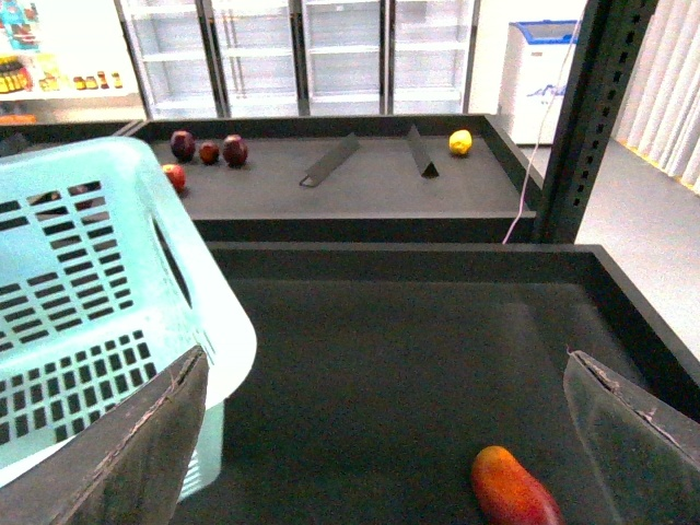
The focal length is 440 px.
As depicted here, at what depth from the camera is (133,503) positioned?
0.07 metres

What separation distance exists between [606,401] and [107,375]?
0.45m

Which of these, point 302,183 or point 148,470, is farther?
point 302,183

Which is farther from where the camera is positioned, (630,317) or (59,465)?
(630,317)

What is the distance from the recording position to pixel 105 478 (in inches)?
2.51

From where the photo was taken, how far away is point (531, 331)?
693mm

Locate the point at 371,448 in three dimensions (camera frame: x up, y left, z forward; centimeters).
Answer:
(-21.9, -2.5, 52.4)

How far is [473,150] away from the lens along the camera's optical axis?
1383 mm

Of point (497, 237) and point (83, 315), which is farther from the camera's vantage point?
point (497, 237)

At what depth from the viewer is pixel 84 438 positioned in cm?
6.8

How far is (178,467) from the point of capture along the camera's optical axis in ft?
0.28

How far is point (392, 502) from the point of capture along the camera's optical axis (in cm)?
46.5

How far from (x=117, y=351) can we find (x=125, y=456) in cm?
42.5

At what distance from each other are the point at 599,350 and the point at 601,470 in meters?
0.66

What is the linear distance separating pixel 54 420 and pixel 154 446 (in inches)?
16.32

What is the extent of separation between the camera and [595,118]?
0.66 meters

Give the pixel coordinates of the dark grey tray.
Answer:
(438, 318)

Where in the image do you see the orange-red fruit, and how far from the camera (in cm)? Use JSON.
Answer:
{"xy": [514, 490], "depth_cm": 43.2}

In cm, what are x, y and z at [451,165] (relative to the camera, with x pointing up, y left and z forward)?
(29.7, -29.3, 126.5)
